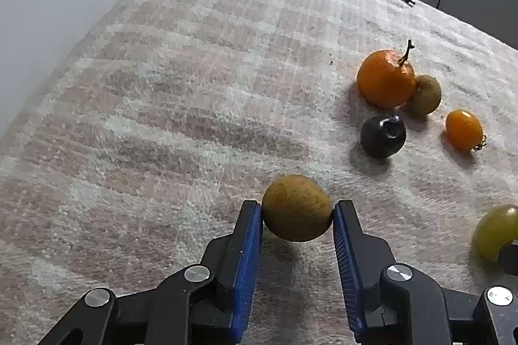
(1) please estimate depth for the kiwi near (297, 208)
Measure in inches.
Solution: 4.6 in
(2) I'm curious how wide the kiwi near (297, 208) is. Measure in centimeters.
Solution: 2.7 cm
